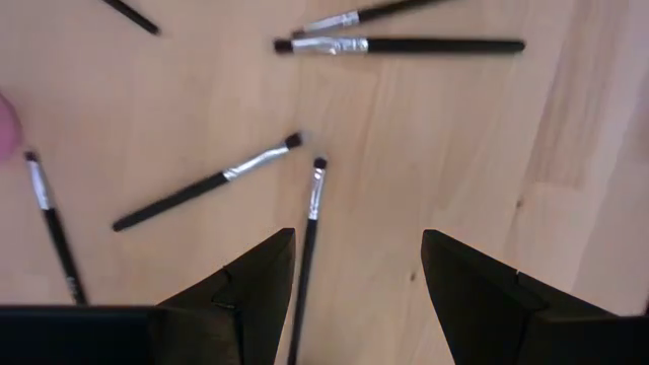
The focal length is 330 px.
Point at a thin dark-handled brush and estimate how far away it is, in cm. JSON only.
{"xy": [224, 176], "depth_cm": 19.5}
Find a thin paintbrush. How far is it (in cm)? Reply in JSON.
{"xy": [55, 227], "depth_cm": 20.7}
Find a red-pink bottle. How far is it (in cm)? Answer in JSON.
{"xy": [10, 127], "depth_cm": 19.4}
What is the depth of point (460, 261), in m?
0.080
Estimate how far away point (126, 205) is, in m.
0.204
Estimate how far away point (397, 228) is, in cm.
19.7
